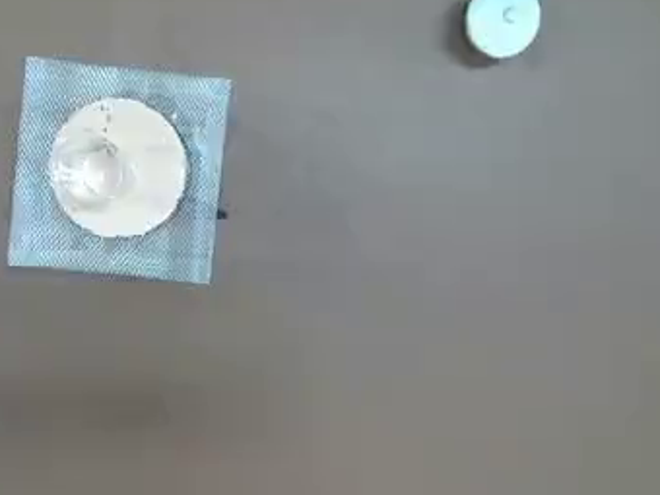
The straight-line distance between the small stand at (115, 167) and the white cap at (505, 16) is 29.5 cm.
The distance between the camera and the point at (171, 197) comes out to 45.4 cm.
The small stand at (115, 167) lies at roughly 44.8 cm from the camera.
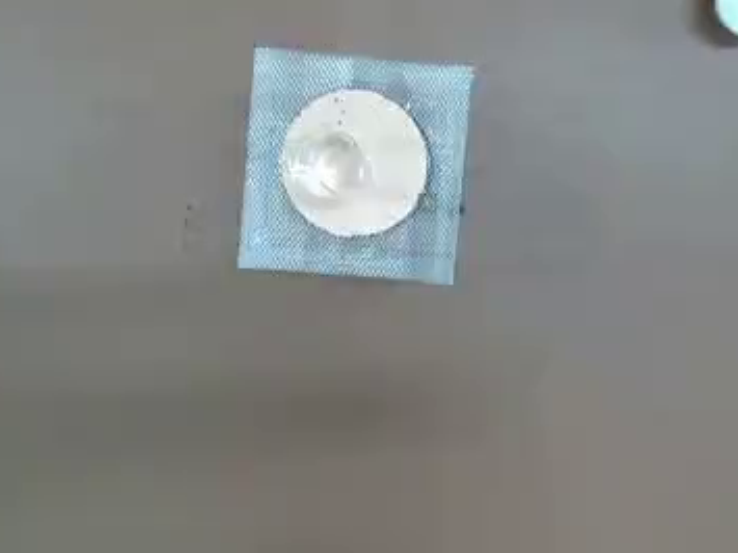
The straight-line distance between the point at (562, 435) and the point at (339, 470) is 17.3 cm.
The distance between the camera and the gauze-topped stand at (356, 167) comes out to 46.3 cm.
The point at (339, 470) lies at roughly 62.4 cm from the camera.
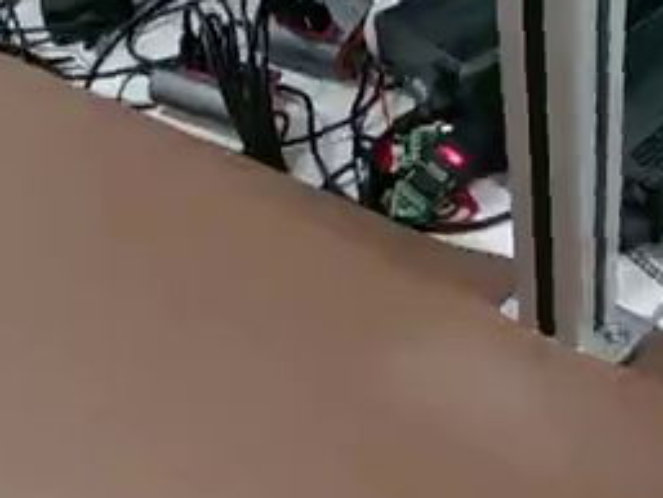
The straight-line distance between the point at (334, 375) and the point at (42, 388) is 17.8 cm.
The distance between the camera and the point at (659, 372) comes out to 52.2 cm.
The point at (114, 1) lies at roughly 93.1 cm from the camera.
